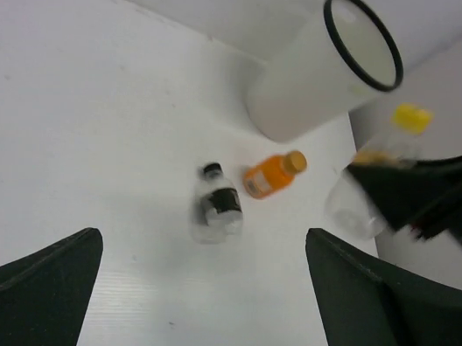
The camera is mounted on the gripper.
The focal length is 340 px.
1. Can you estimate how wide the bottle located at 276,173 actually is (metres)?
0.056 metres
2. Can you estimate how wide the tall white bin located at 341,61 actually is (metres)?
0.157 metres
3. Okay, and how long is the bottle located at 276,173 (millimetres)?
124 millimetres
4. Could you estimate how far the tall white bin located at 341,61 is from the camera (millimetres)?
522 millimetres
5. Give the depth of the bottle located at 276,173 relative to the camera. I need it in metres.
0.585 metres
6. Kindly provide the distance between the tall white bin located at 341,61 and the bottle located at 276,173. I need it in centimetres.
20.1 centimetres
